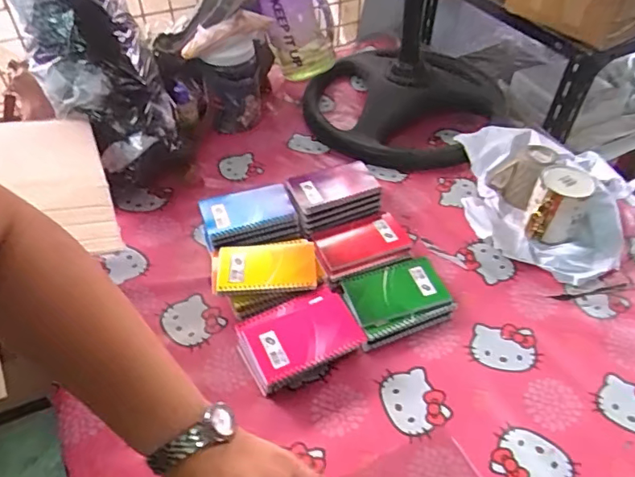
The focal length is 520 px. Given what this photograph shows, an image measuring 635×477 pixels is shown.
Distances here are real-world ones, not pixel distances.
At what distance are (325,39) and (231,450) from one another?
0.928 m

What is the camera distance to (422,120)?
99.9cm

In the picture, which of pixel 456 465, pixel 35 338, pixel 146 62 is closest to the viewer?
pixel 35 338

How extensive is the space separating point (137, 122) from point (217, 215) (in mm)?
221

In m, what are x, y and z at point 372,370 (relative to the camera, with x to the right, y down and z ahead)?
(0.068, 0.163, 0.638)

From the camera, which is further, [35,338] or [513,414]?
[513,414]

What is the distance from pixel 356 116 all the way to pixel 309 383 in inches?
23.84

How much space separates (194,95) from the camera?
0.993 meters

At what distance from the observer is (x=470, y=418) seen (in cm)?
59.4

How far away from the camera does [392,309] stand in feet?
2.207

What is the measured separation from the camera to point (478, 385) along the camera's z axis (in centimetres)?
62.5

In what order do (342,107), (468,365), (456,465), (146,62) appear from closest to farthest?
(456,465), (468,365), (146,62), (342,107)

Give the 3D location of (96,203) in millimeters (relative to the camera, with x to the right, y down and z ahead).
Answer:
(-280, -45, 666)

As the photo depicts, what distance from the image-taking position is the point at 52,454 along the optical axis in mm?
1294

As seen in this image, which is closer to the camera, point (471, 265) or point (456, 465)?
point (456, 465)

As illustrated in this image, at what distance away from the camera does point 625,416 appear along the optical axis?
591 mm

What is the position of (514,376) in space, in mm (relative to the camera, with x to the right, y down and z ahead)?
(244, 171, 633)

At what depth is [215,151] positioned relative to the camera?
949mm

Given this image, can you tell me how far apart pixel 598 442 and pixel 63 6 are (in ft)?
2.884

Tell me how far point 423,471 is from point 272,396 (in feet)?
0.625

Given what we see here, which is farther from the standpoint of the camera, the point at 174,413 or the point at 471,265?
the point at 471,265

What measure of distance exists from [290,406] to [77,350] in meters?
0.299

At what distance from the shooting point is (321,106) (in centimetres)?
105.2
